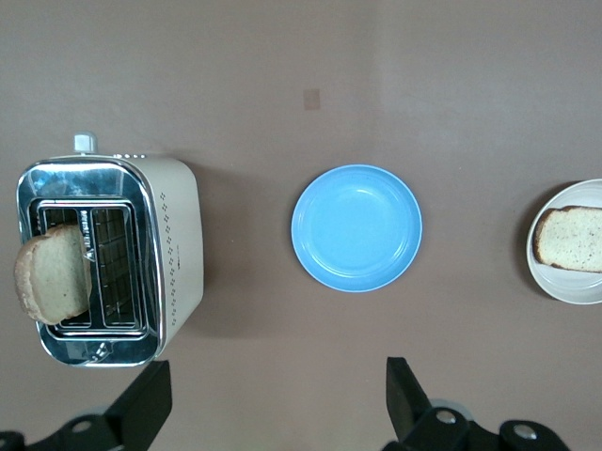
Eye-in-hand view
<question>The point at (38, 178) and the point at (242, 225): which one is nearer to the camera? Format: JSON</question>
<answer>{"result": "point at (38, 178)"}</answer>
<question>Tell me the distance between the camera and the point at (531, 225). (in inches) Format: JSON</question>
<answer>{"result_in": 21.8}</answer>
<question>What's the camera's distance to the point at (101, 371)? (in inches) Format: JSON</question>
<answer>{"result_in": 24.9}</answer>
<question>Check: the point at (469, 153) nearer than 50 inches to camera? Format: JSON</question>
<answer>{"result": true}</answer>
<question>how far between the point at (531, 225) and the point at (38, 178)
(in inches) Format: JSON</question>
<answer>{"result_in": 25.9}</answer>
